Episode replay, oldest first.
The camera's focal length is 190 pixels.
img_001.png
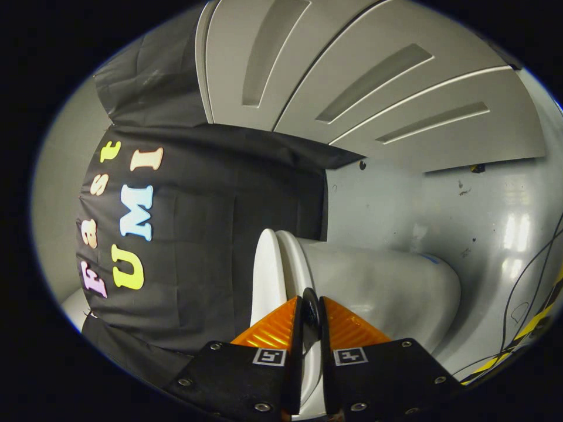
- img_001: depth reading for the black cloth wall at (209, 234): 1035 millimeters
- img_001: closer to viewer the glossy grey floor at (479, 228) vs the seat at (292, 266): the seat
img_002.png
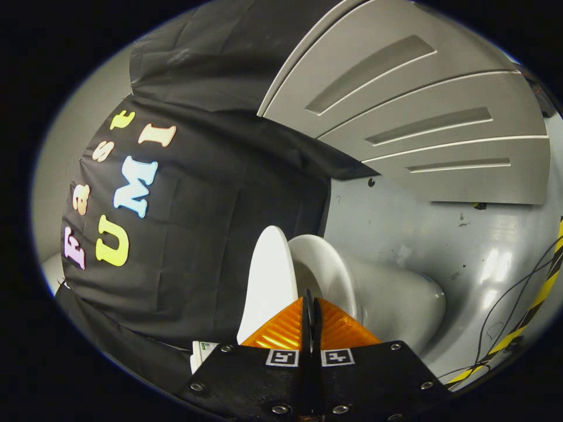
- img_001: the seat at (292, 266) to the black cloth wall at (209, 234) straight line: 964 millimeters
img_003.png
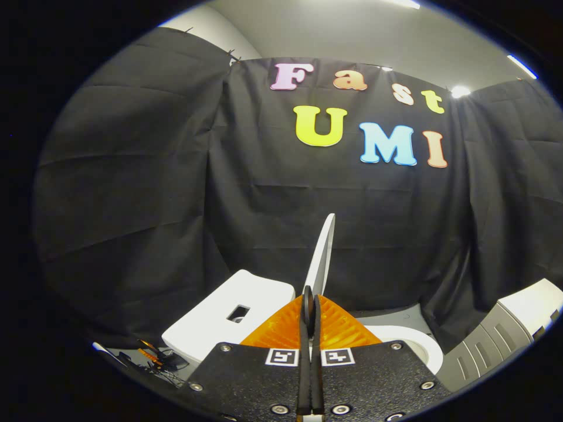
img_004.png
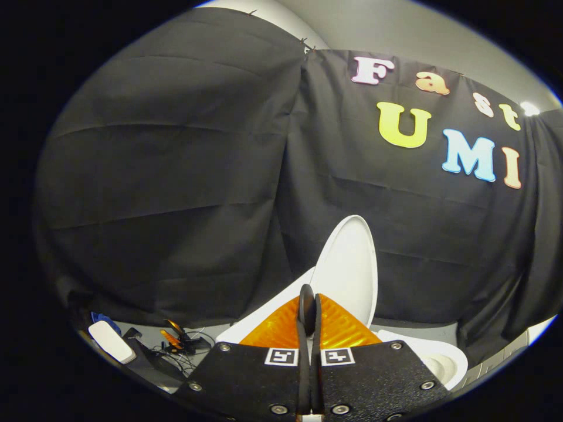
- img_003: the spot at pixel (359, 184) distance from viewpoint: 1058 millimeters
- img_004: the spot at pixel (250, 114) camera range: 862 millimeters
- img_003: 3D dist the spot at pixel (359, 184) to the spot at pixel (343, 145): 300 millimeters
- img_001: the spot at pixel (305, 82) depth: 171 millimeters
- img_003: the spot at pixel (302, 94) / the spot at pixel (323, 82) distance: 223 millimeters
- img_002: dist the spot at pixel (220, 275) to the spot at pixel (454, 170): 1098 millimeters
